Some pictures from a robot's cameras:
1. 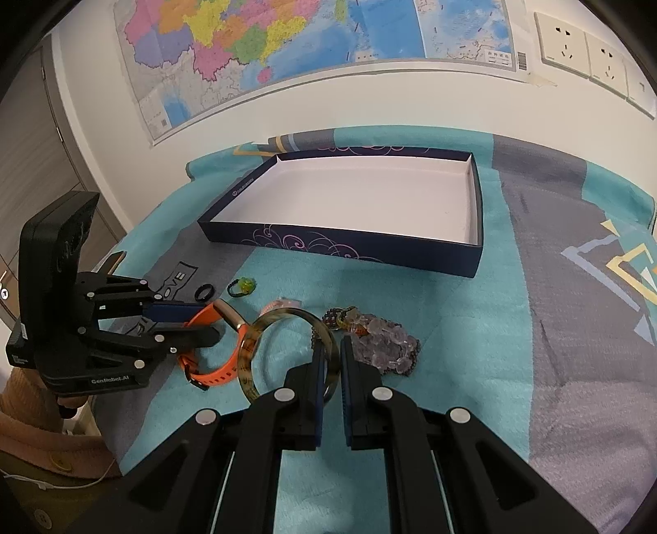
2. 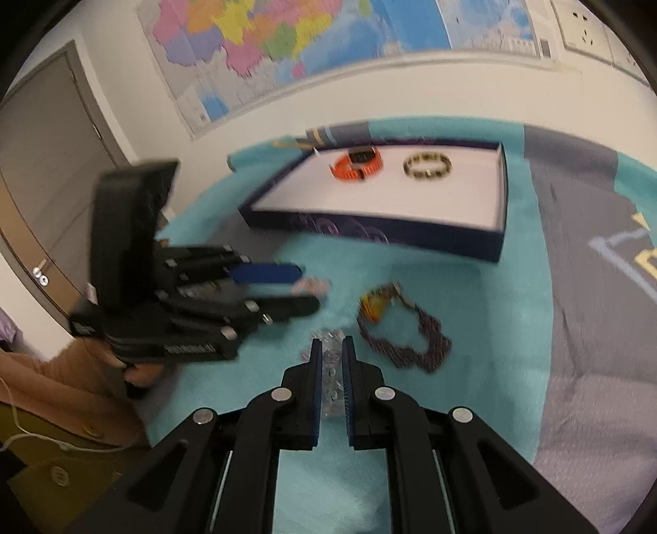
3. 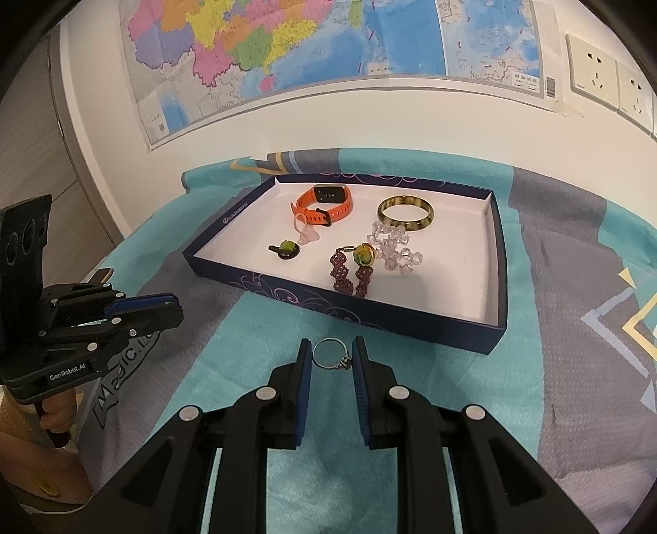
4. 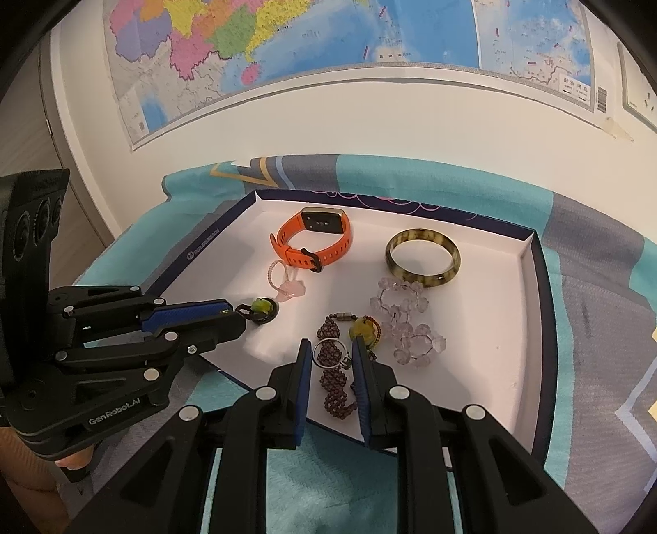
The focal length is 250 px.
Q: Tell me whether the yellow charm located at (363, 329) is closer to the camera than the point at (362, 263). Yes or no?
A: yes
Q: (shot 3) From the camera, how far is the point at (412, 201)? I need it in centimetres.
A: 27.1
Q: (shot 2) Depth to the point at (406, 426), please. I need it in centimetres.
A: 6.1
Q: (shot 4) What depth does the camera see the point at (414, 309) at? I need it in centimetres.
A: 16.1
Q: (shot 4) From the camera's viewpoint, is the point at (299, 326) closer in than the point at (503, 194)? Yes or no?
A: yes
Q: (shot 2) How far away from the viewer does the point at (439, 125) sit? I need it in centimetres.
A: 29.9
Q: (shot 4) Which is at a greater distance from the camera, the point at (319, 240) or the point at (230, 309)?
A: point at (319, 240)
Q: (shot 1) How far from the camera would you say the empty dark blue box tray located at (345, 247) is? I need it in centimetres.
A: 20.1
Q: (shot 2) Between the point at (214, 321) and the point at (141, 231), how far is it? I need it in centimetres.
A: 6.6
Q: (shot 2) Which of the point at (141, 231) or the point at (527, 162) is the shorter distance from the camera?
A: point at (141, 231)
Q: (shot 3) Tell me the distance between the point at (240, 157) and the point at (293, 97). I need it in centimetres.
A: 18.3
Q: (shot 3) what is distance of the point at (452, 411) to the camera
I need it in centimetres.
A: 7.0
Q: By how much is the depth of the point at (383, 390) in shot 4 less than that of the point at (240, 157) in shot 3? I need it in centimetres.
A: 36.2
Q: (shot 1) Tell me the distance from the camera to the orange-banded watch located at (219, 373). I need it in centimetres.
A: 14.7
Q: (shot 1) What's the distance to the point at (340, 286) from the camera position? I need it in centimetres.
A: 19.3
